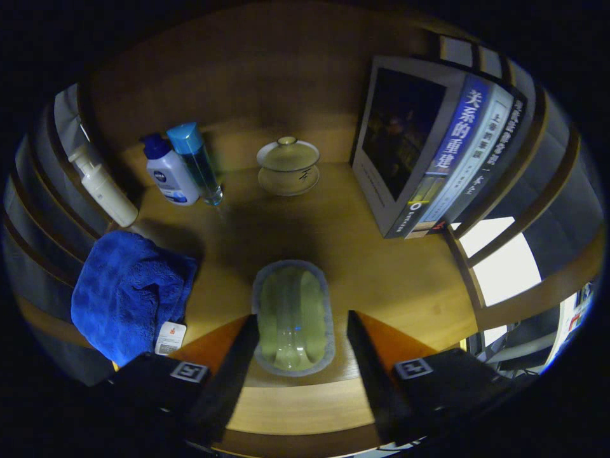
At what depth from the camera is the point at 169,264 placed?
0.17m

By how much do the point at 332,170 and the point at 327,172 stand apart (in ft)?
0.04

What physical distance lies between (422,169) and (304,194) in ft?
0.60

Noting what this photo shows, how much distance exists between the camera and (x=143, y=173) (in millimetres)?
293

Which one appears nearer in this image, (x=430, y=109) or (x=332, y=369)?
(x=430, y=109)

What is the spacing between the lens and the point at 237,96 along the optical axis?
21.9 cm

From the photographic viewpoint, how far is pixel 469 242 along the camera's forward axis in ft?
0.72

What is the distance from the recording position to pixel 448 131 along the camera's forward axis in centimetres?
12.0

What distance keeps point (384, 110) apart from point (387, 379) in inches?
11.38

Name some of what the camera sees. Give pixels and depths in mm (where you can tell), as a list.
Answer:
- pale green case (292, 316): 153 mm
- blue towel (126, 292)
- worktop (399, 279): 228 mm

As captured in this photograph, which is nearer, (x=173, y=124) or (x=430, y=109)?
(x=430, y=109)

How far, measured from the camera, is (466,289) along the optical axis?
0.697ft

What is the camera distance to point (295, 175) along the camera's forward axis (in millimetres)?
265

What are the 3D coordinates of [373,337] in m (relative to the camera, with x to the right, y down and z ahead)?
(0.040, 0.071, 0.099)

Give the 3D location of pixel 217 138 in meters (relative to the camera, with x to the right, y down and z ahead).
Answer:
(-0.135, -0.163, 0.275)

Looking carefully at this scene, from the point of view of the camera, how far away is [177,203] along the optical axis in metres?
0.29

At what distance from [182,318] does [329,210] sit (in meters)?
0.25

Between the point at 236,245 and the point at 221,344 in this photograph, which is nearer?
the point at 221,344
